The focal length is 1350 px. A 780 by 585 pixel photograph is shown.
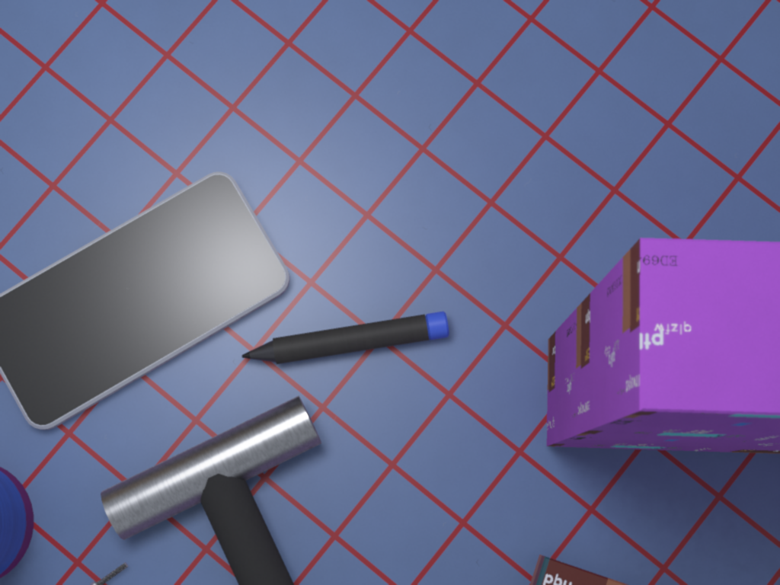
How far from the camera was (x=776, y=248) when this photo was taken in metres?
0.433

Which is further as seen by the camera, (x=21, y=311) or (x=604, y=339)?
(x=21, y=311)

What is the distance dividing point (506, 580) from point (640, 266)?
298mm

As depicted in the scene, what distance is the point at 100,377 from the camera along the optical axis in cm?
69.6

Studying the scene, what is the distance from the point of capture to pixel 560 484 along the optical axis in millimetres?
694

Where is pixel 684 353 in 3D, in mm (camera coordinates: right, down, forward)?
(93, 19, 428)

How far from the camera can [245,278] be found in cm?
70.3

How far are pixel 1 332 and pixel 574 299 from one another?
11.74 inches

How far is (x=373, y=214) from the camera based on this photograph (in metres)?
0.716

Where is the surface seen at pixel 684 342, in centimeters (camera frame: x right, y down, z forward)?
(9.3, 1.6, 42.9)

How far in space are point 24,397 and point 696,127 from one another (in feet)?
1.247

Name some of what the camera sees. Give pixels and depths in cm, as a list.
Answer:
- hammer (220,489): 67.0 cm
- phone (135,299): 70.2 cm

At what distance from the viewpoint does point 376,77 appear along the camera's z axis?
728 mm

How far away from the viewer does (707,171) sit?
0.719 metres

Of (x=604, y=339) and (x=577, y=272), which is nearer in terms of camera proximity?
(x=604, y=339)

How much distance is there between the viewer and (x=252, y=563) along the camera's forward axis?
0.664 m

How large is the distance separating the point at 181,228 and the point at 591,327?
0.256 metres
